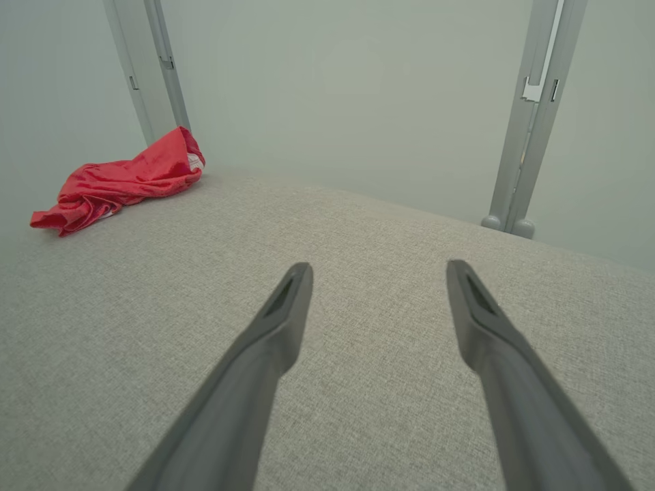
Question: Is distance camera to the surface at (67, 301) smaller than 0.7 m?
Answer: Yes

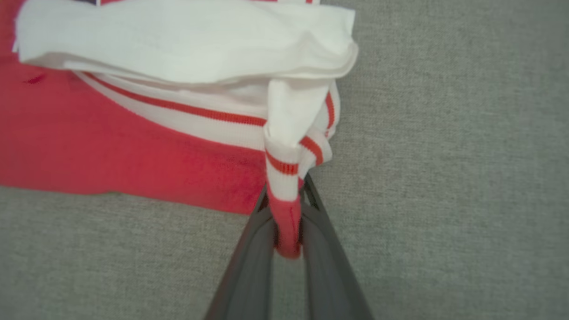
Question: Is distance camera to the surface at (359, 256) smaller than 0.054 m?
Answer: No

